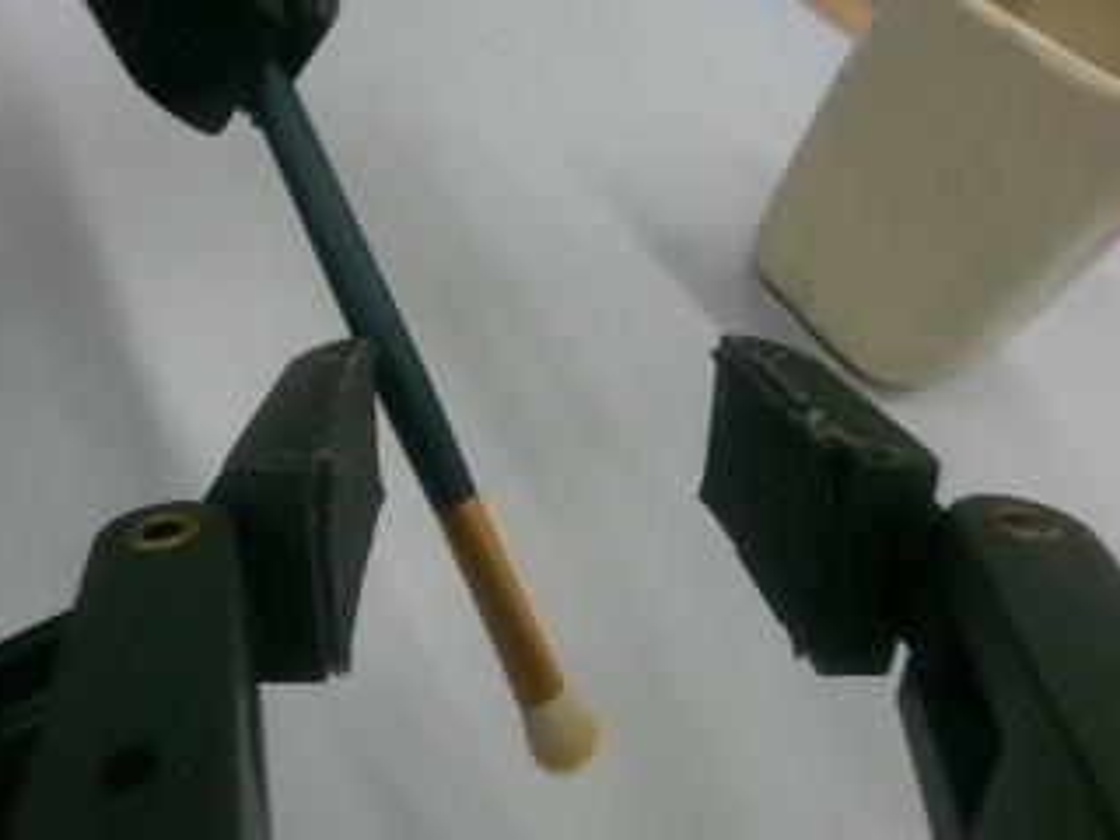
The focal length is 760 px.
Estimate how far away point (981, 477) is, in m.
0.240
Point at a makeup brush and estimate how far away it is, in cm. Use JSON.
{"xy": [551, 708], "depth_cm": 11.9}
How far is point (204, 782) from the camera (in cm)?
4.9
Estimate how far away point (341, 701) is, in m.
0.172
